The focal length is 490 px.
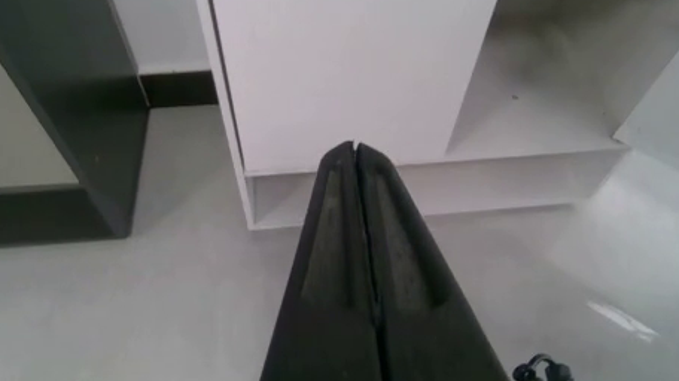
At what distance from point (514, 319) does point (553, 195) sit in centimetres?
18.8

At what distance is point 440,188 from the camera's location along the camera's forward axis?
0.69 metres

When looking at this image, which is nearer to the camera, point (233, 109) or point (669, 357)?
point (233, 109)

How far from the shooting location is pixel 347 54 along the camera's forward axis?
0.44 m

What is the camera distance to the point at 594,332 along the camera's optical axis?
2.040ft

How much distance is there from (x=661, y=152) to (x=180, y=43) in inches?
25.72

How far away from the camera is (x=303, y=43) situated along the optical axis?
1.405 feet

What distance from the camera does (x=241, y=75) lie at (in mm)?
448

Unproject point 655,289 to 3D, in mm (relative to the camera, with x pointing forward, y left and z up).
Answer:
(657, -414, -129)

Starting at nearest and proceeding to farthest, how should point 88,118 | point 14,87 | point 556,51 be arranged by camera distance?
point 14,87 < point 88,118 < point 556,51

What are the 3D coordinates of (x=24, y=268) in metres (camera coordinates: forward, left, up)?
(0.621, 0.416, -0.103)

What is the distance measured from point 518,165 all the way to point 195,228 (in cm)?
46.4

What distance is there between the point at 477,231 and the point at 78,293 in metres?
0.54

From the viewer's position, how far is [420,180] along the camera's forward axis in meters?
0.69

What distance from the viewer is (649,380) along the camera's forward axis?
0.59 m

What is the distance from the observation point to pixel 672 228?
706 mm

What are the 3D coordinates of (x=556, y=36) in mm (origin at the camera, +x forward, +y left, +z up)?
(703, -308, 220)

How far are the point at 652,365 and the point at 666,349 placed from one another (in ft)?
0.10

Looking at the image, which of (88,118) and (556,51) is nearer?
(88,118)

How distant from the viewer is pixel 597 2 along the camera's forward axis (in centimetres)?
62.6

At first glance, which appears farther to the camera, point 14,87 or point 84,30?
point 84,30

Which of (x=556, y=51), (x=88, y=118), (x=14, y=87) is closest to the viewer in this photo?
(x=14, y=87)

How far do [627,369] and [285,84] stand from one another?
52.4 cm
